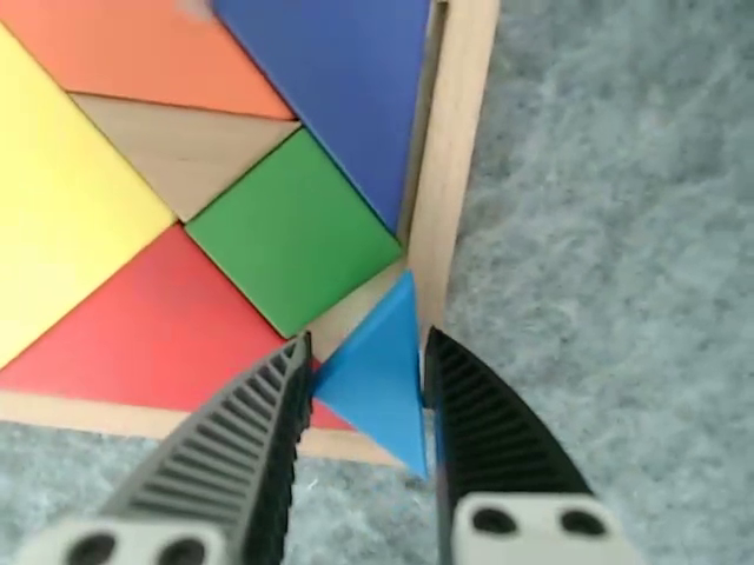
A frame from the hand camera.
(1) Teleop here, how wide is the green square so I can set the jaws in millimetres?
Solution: approx. 36 millimeters
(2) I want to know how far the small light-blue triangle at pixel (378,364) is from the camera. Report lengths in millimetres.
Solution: approx. 114 millimeters
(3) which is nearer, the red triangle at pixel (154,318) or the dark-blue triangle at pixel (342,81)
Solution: the dark-blue triangle
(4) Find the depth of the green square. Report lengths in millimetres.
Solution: approx. 120 millimeters
